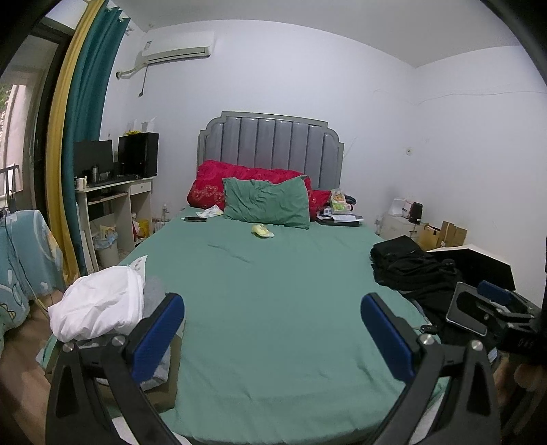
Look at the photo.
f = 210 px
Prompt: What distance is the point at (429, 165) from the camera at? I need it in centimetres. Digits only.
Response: 203.9

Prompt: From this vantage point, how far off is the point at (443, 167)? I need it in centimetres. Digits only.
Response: 180.3

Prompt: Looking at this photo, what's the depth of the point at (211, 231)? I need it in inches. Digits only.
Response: 47.8

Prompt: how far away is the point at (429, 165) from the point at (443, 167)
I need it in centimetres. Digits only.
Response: 25.1

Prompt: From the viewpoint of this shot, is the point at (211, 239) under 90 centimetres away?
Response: nope

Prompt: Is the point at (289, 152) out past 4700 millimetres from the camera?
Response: nope

